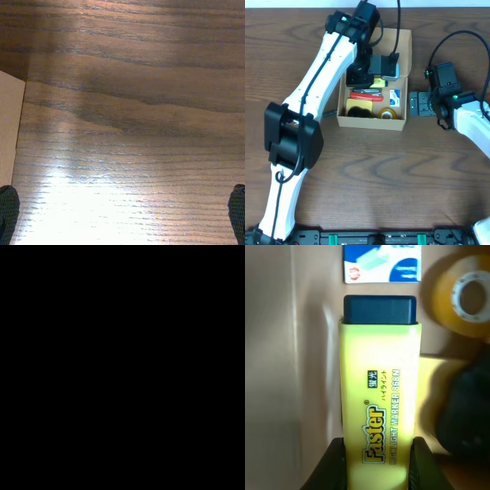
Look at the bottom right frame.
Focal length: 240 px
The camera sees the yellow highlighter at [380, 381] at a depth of 2.9 inches.
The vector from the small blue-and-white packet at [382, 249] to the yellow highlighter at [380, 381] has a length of 5.4 inches.
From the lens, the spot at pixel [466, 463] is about 7.9 inches away.
